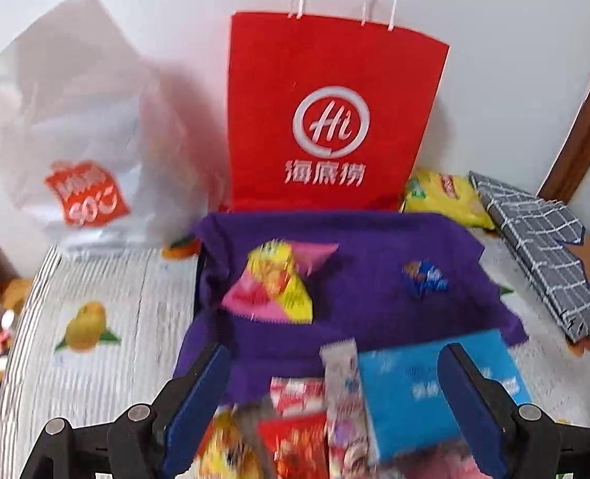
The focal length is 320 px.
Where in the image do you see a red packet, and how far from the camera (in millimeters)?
[299, 447], 200 millimeters

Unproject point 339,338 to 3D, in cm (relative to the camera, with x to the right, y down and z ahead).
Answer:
(4.3, 9.9, 30.7)

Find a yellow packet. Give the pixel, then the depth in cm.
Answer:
(227, 469), 17.6 cm

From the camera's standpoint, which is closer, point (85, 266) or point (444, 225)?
point (85, 266)

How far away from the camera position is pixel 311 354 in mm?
291

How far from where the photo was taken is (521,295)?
36.4 centimetres

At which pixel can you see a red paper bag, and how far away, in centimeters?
(329,113), 33.2 centimeters

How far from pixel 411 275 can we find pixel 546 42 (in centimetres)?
48.5

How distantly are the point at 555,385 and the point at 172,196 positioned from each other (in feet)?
1.655

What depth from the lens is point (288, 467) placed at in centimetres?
19.4

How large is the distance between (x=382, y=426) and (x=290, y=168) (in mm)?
289

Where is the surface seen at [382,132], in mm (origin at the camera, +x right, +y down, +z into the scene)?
(98, -125, 349)

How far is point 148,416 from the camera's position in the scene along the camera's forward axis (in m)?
0.069

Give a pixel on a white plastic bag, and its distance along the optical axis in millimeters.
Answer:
[73,129], 234 millimeters

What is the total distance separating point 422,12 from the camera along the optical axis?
1.098 ft

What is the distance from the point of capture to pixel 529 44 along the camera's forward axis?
0.356 m

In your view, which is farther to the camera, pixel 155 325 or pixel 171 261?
pixel 171 261

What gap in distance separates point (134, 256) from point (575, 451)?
17.10 inches

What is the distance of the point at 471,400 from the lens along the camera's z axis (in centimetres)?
7.4

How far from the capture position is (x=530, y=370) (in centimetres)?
27.8

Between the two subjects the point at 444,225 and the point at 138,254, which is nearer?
the point at 138,254
